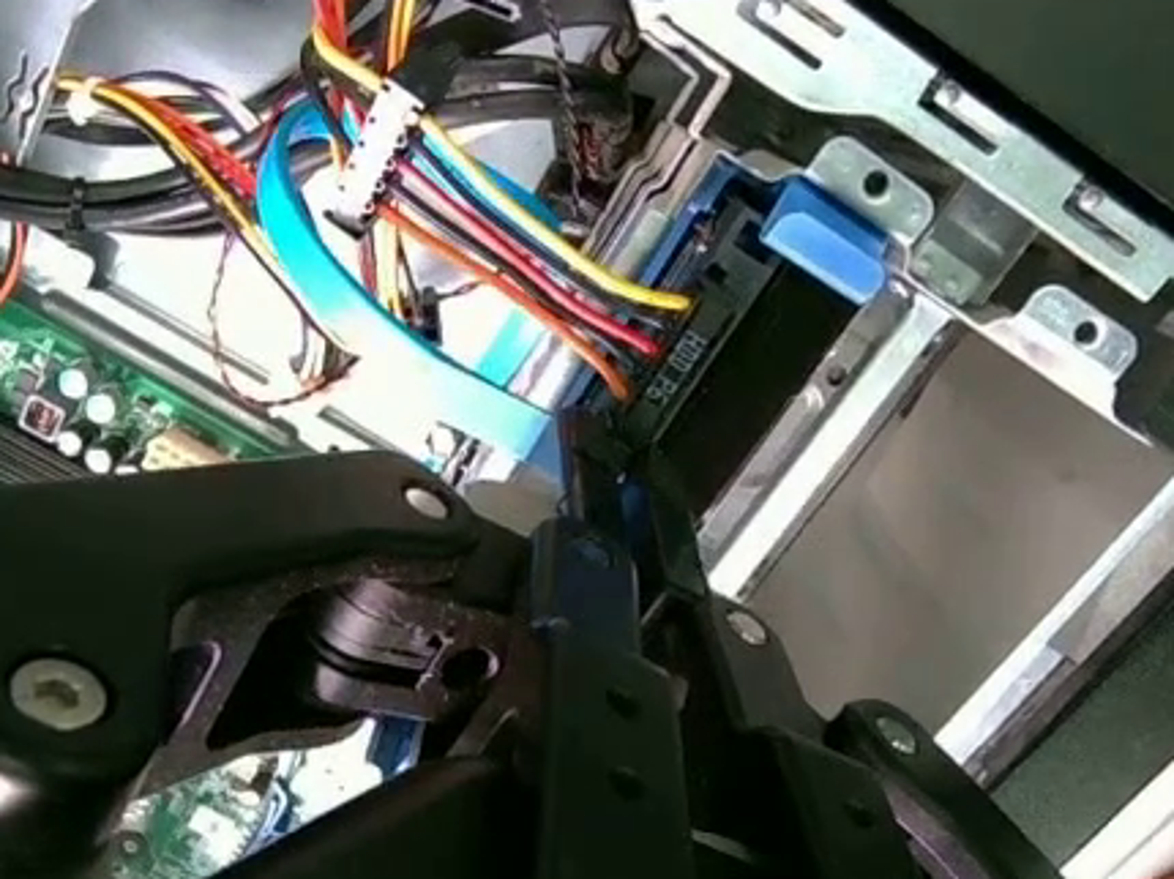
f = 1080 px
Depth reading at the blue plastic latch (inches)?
5.4 inches
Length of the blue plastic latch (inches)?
0.7 inches
